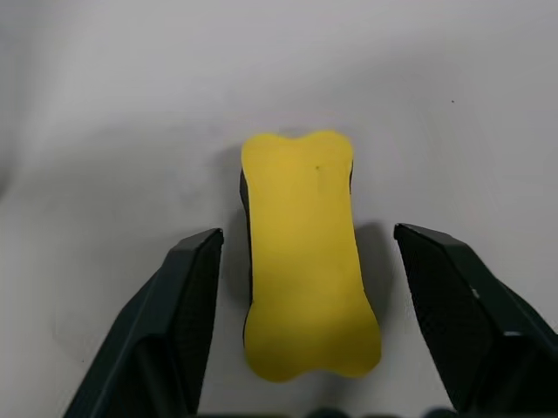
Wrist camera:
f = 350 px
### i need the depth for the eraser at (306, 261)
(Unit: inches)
4 inches

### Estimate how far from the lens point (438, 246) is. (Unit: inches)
3 inches

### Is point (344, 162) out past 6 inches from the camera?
No

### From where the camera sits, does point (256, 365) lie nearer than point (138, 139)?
Yes

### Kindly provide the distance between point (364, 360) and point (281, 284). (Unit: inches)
1 inch

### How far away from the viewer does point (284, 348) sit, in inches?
3 inches

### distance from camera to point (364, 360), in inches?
3 inches

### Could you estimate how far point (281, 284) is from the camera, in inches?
3 inches

